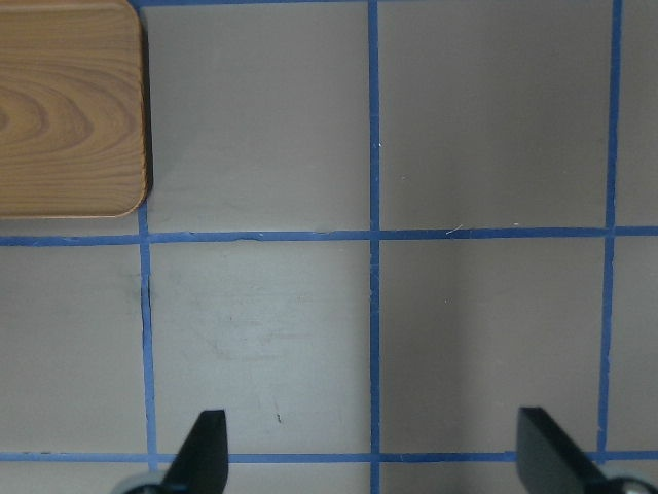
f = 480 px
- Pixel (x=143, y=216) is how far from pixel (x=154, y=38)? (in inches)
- 7.1 inches
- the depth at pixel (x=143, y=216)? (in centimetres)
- 49.5 centimetres
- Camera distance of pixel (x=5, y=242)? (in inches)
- 19.7 inches
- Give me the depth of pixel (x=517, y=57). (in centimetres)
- 47.7 centimetres
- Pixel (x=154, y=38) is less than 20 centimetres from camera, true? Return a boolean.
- False
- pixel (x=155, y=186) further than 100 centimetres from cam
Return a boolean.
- False
